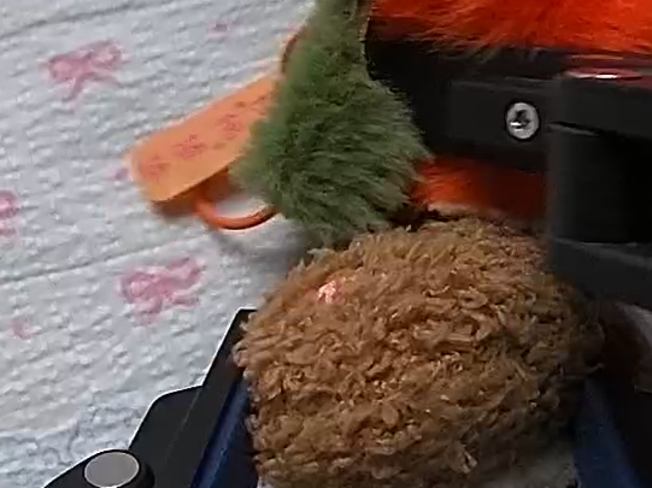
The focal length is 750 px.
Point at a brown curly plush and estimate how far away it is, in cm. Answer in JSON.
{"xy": [417, 362], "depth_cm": 9.5}
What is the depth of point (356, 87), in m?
0.111
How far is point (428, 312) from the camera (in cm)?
9.7
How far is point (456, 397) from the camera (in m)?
0.094
